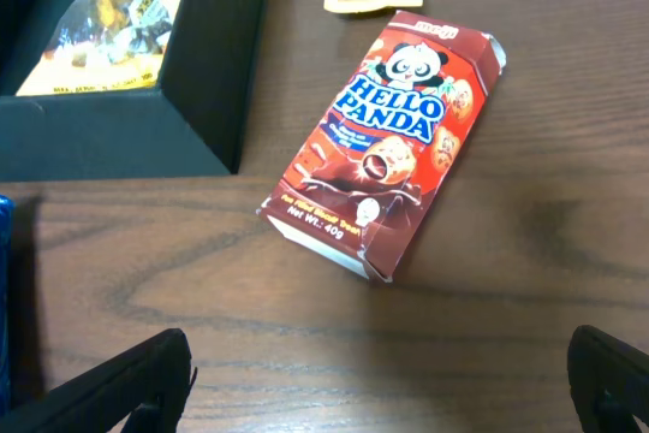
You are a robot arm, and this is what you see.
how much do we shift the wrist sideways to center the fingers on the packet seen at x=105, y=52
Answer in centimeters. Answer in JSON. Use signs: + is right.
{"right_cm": -15.1}
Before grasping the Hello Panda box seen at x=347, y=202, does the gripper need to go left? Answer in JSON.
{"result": true}
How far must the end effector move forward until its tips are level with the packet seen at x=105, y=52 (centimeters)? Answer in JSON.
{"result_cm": 16.2}
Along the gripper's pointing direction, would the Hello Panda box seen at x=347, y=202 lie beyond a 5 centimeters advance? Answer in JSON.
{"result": true}
